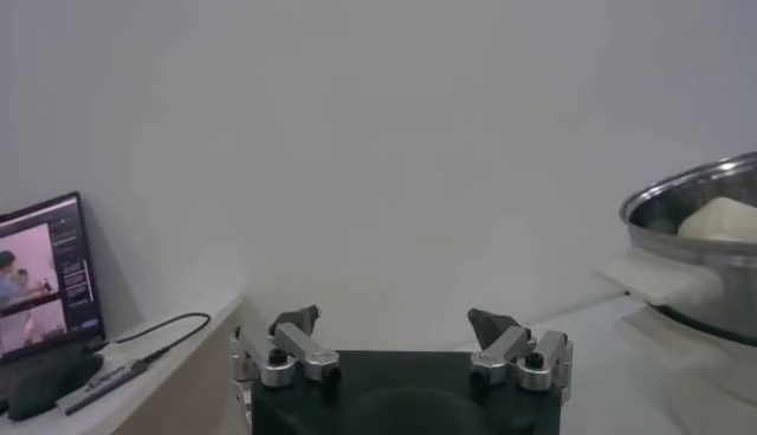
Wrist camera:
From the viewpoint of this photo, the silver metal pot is 41.4 cm away.
